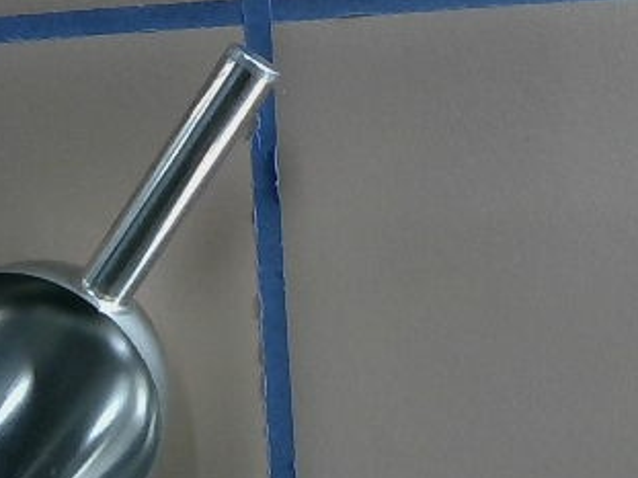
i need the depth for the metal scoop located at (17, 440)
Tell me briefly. 13.1 in from the camera.
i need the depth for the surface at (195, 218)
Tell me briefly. 14.1 in from the camera.
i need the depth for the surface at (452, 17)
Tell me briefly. 13.6 in from the camera.
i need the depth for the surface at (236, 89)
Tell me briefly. 11.6 in from the camera.
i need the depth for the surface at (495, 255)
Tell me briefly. 13.9 in from the camera.
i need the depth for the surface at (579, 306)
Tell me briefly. 13.9 in from the camera.
